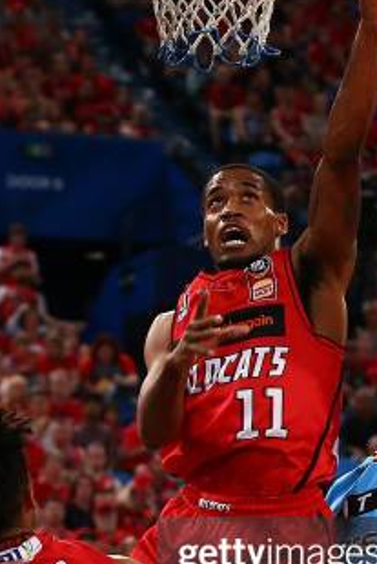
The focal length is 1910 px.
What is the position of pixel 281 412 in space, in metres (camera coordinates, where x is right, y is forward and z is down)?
(0.25, 5.06, 0.34)

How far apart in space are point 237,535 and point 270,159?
11.7 meters

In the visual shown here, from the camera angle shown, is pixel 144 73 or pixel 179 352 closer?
pixel 179 352

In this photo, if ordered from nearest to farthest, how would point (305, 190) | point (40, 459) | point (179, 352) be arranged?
point (179, 352), point (40, 459), point (305, 190)

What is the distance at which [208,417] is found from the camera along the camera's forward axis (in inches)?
200

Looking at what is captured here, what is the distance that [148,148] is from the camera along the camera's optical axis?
16.3 metres

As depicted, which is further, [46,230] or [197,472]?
[46,230]

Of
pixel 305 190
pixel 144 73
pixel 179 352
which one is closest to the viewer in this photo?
pixel 179 352

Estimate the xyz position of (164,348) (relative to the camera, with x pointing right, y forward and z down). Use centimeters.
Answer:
(-7, 533, 18)

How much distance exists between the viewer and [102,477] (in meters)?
11.2

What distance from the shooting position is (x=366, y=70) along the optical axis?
4952 mm

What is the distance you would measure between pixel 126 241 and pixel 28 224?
0.86 m

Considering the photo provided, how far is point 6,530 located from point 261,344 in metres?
1.41

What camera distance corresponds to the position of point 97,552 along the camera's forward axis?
3.96m

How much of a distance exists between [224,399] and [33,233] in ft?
36.3

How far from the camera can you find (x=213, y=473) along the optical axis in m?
5.17

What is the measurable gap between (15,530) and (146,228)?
12.5 meters

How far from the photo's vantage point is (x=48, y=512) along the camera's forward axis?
1045 cm

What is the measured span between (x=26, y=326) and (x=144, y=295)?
167cm

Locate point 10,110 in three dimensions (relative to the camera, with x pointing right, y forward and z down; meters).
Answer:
(-1.48, 16.06, -1.43)

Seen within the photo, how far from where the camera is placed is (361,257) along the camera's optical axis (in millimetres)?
15008

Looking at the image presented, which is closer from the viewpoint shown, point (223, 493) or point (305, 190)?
point (223, 493)

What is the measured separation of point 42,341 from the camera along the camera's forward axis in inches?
519
